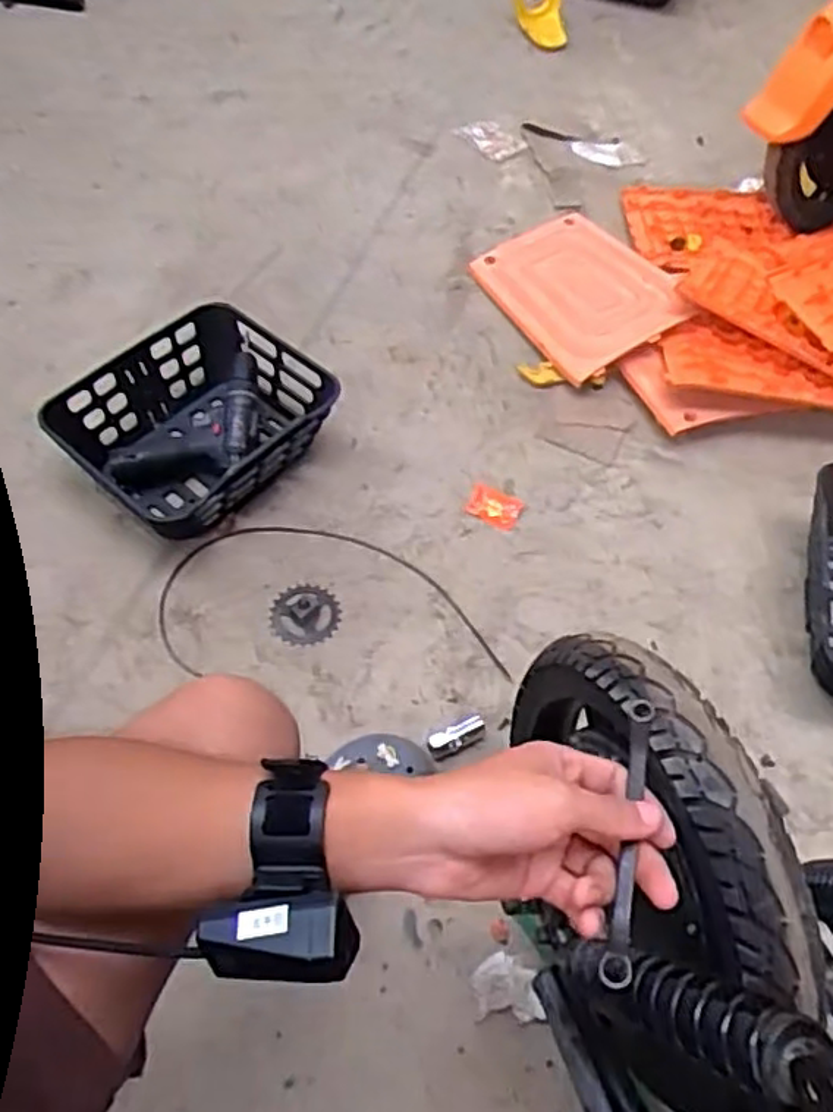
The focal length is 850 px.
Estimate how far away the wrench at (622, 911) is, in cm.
43.4
